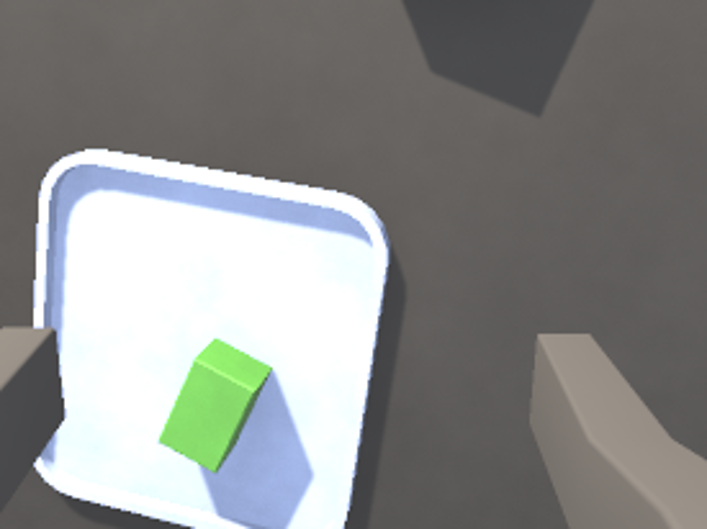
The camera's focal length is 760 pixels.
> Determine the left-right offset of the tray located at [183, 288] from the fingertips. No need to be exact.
Should be 3 inches left.
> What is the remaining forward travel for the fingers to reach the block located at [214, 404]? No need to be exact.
Roughly 9 inches.
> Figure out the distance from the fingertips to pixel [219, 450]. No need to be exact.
Estimated at 12 inches.
